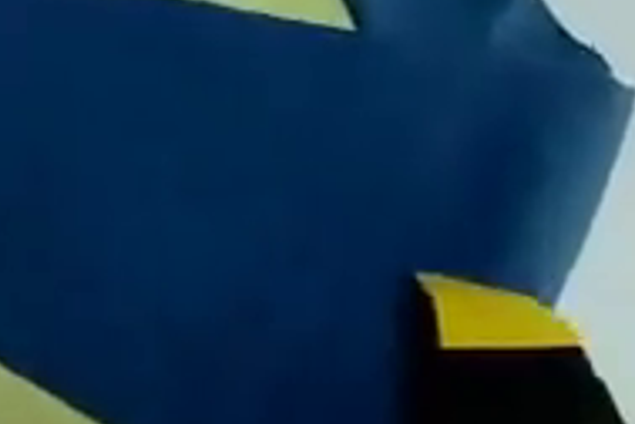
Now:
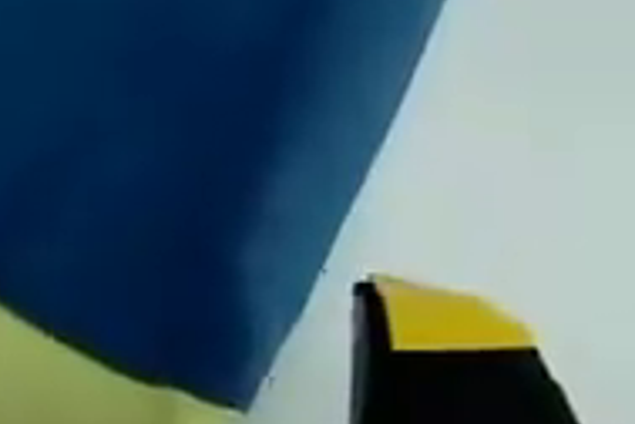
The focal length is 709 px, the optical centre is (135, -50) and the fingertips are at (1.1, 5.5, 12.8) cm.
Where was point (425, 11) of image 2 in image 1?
[591, 196]
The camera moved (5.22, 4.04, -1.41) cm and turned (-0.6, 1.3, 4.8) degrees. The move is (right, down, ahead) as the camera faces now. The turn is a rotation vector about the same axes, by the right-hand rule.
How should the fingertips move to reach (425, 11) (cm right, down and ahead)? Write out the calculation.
In image 1: (591, 196)
Lens distortion: too large to triangulate
Estimated depth: about 18.1 cm
Right of the camera: about 7.9 cm
Down from the camera: about 1.7 cm
Offset = (right, down, depth) - fingertips = (7.9, 1.7, 18.1) - (1.1, 5.5, 12.8) = (6.8, -3.8, 5.3) cm
Would closing now pinch that exact spot? no
